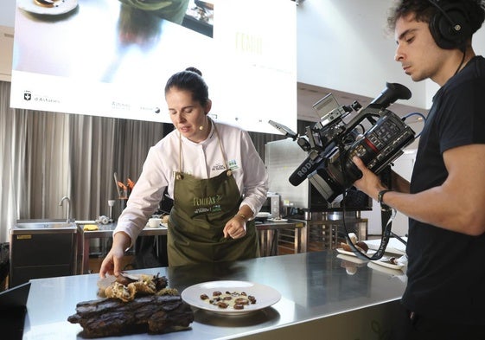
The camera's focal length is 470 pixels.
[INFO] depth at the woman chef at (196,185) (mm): 1831
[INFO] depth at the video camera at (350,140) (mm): 1405
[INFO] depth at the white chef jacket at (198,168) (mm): 1918
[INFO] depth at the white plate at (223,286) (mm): 1379
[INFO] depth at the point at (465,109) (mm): 1060
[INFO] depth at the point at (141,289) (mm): 1211
